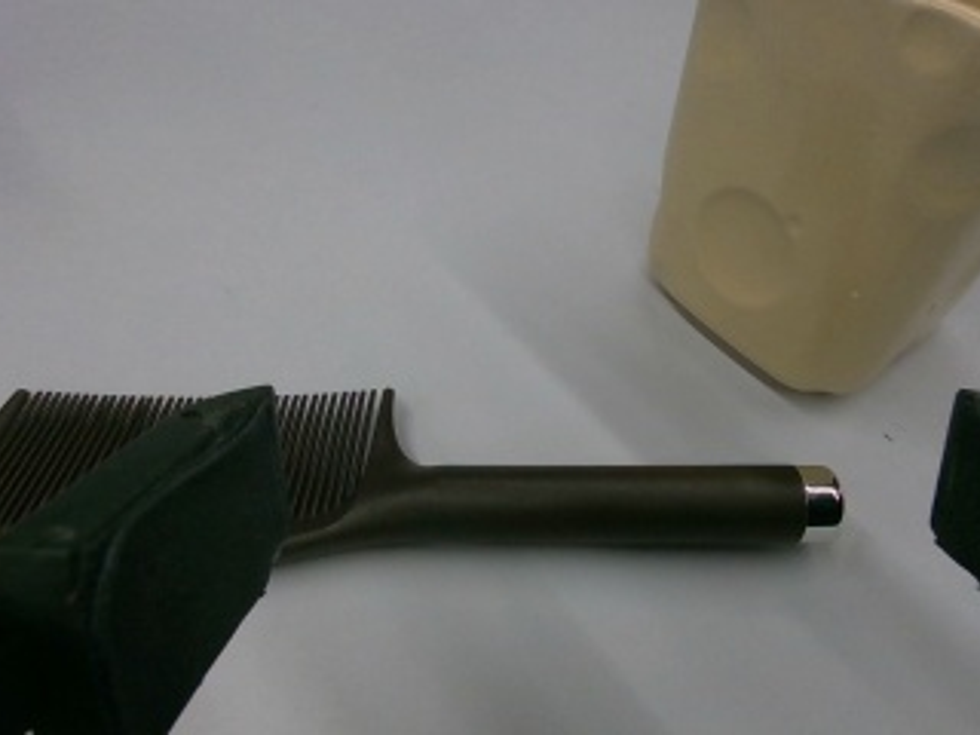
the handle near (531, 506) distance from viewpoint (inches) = 6
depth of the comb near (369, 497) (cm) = 16
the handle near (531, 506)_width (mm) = 17
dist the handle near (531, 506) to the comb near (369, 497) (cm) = 4
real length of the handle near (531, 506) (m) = 0.11
